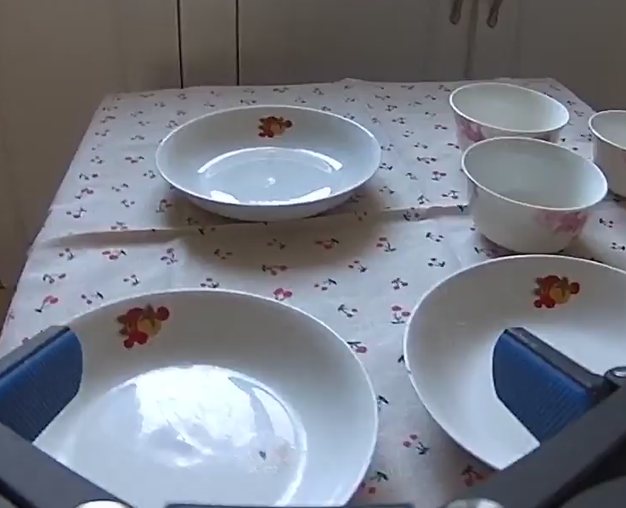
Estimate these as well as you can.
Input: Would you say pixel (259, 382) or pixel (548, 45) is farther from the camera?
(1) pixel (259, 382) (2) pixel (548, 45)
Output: (2)
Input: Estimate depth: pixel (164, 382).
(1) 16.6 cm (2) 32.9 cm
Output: (2)
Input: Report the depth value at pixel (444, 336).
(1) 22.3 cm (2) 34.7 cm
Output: (2)
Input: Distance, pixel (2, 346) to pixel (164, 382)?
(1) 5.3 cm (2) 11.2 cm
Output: (2)
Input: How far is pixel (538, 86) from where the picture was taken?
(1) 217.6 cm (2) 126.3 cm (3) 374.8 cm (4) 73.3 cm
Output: (4)
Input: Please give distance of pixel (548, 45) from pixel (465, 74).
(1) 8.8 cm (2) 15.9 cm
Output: (2)
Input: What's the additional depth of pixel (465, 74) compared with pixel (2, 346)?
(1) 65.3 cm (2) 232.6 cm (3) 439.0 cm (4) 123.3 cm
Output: (1)
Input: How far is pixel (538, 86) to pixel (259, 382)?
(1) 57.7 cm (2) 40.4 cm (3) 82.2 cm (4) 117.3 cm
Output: (1)
